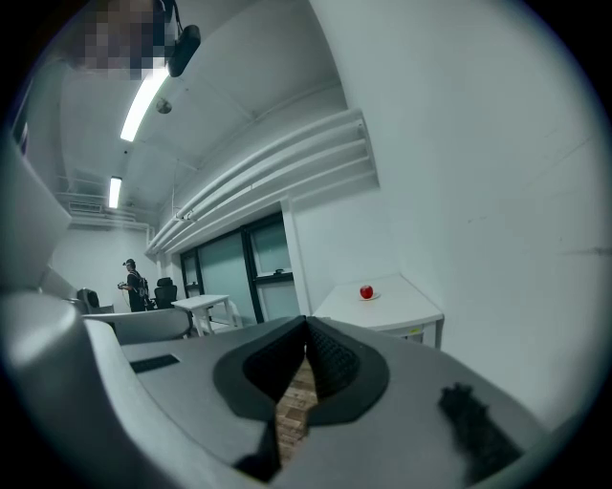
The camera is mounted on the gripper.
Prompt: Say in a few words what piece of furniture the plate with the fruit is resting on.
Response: On a white table

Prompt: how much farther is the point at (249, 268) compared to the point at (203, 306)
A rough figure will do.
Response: 0.6 metres, approximately.

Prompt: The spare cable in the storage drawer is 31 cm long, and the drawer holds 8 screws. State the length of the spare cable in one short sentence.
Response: The spare cable is 31 cm long.

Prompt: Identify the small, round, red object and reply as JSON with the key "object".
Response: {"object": "apple"}

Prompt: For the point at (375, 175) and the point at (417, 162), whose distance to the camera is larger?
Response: The point at (375, 175) sits farther back.

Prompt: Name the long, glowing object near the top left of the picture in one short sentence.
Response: It is a ceiling light.

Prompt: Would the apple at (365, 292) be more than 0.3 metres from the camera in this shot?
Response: Yes.

